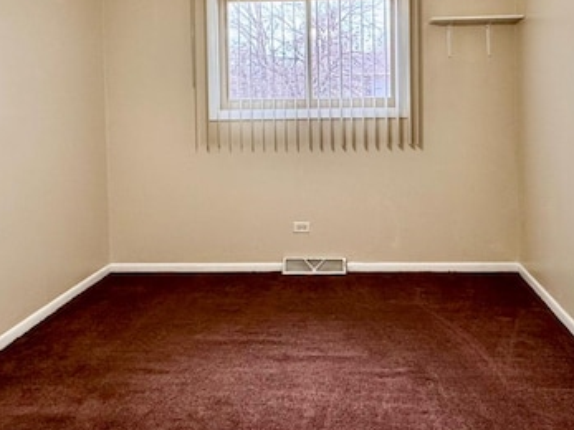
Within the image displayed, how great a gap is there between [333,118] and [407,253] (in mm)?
1155

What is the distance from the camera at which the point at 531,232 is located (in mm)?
3881

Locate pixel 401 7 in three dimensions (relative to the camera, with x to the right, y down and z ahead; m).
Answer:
(0.82, -1.49, 3.98)

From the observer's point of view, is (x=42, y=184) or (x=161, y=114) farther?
(x=161, y=114)

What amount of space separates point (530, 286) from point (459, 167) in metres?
0.96

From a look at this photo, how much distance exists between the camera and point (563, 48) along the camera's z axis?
10.0 ft

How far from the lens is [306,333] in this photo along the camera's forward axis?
3320mm

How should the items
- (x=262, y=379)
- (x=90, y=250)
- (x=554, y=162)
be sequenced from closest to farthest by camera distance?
(x=262, y=379) < (x=554, y=162) < (x=90, y=250)

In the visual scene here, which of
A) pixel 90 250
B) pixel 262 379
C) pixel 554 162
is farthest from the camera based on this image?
pixel 90 250

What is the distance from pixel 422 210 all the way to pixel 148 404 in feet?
7.95

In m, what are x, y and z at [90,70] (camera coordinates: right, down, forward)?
(-1.39, -1.04, 4.15)

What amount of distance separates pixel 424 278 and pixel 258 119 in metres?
1.67

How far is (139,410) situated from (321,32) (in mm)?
2719

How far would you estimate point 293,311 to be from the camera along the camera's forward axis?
3.66m

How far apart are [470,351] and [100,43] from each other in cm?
332

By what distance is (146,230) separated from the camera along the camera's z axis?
4.55 meters

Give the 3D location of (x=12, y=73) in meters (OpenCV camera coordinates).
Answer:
(-1.51, -0.79, 3.24)

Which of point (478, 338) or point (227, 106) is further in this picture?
point (227, 106)

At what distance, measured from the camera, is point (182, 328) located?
136 inches

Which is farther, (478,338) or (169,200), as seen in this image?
(169,200)

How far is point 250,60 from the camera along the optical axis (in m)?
4.16

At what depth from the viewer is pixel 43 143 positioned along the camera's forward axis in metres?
3.59

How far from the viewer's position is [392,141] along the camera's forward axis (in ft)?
13.6
